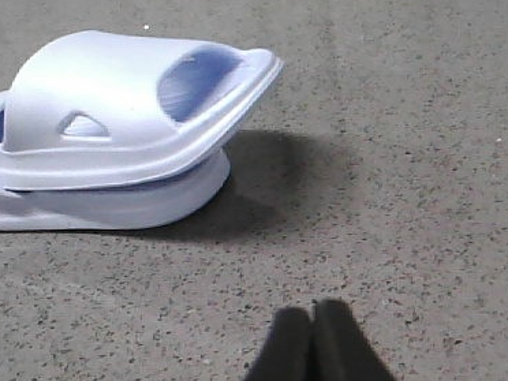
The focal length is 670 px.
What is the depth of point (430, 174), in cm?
36.9
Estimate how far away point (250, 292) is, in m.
0.32
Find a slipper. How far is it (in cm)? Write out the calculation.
Position in the image: (107, 108)
Opposite edges: (3, 110), (247, 110)
Span in pixels = 247 − 3 = 244 px
True span ≈ 12.2 cm
Depth = focal length × true span ÷ span in pixels = 670 × 12.2 ÷ 244 = 33.5 cm
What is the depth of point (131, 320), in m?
0.32
